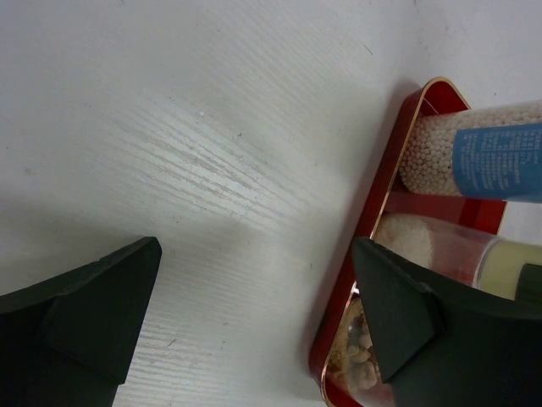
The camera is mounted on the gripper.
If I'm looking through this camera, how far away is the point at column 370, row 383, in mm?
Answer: 199 mm
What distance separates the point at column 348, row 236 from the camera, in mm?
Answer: 224 mm
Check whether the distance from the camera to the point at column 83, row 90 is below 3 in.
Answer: no
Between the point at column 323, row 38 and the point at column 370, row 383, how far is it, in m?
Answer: 0.21 m
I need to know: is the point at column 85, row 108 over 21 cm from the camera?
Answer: no
